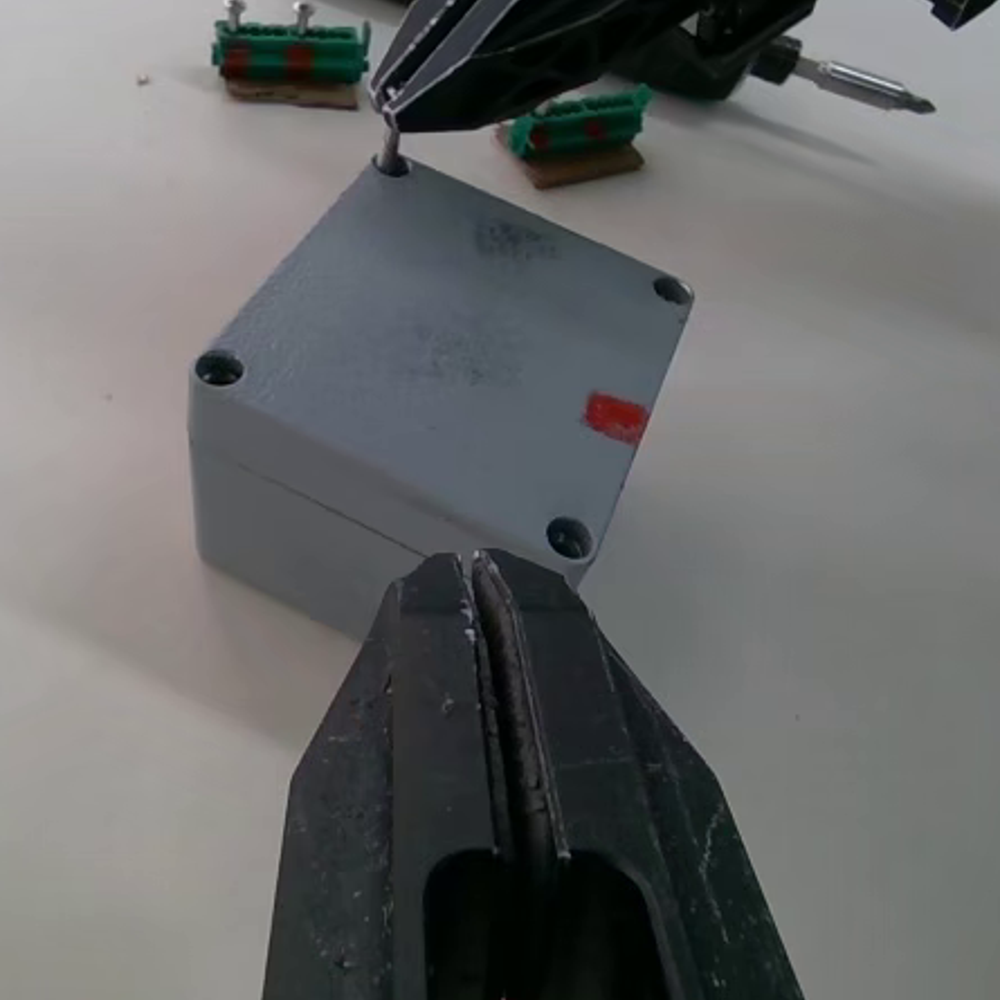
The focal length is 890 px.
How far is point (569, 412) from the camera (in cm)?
13.7
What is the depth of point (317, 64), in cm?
25.1
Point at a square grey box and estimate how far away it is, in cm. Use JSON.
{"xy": [434, 383], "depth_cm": 13.5}
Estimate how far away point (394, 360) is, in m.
0.136
